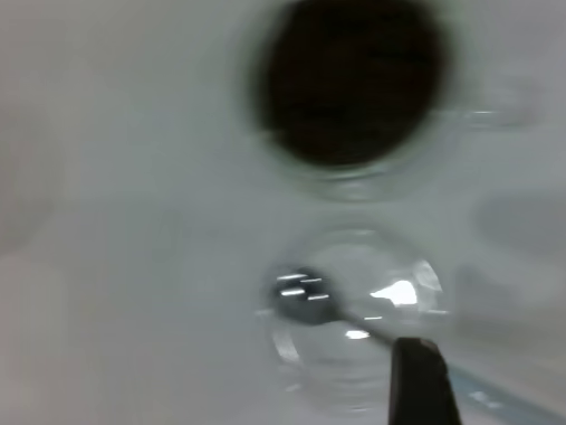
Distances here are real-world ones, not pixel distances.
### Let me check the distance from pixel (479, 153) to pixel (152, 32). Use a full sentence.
The actual distance between pixel (479, 153) and pixel (152, 32) is close to 7.1 in.

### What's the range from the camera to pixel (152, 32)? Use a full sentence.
The camera sees pixel (152, 32) at a depth of 14.3 in.

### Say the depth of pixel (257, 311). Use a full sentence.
The camera's distance to pixel (257, 311) comes out to 13.4 in.

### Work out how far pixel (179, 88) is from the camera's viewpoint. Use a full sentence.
Along the camera's viewing axis, pixel (179, 88) is 14.1 in out.

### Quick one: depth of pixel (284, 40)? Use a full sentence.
The camera is separated from pixel (284, 40) by 10.8 in.

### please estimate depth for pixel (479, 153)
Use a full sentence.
From the look of it, pixel (479, 153) is 12.7 in from the camera.

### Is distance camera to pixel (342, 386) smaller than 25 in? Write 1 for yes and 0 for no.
1

